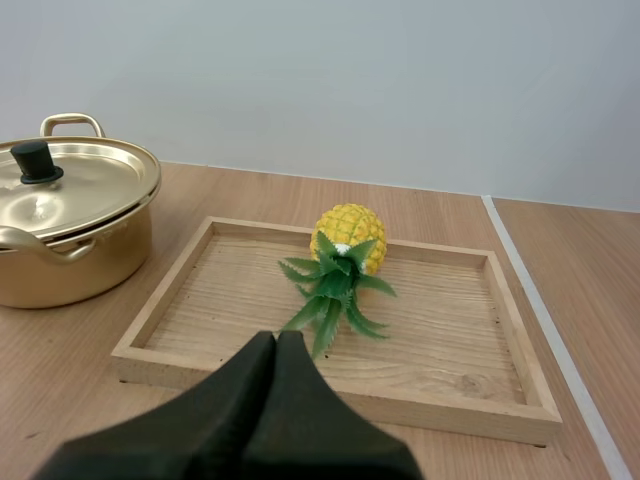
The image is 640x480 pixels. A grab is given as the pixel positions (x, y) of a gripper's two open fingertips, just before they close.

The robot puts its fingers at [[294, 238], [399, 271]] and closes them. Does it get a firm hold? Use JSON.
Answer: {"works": true}

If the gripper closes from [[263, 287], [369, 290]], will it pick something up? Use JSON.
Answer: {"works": false, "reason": "slips"}

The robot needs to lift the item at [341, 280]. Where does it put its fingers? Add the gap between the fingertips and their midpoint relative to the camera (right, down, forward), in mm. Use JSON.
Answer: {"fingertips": [[271, 261], [392, 265]], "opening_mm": 90, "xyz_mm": [8, 14, 287]}

